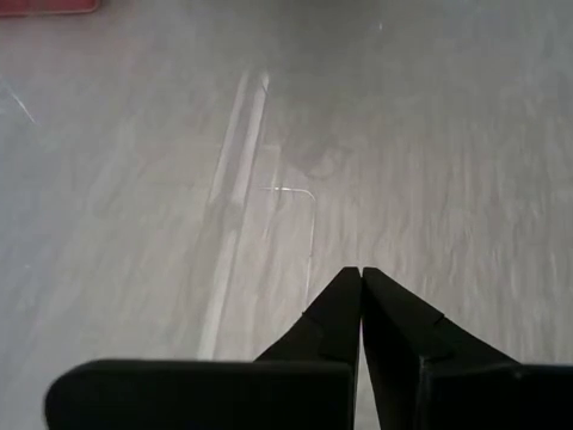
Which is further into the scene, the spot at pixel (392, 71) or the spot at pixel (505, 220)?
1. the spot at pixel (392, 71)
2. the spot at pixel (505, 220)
1.
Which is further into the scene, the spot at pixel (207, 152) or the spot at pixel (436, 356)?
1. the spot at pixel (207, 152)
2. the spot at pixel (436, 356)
1.
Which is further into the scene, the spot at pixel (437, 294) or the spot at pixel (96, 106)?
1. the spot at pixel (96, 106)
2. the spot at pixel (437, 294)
1.
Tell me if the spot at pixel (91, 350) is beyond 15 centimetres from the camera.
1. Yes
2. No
1.
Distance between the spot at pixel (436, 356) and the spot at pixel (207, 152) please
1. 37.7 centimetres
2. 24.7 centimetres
2.
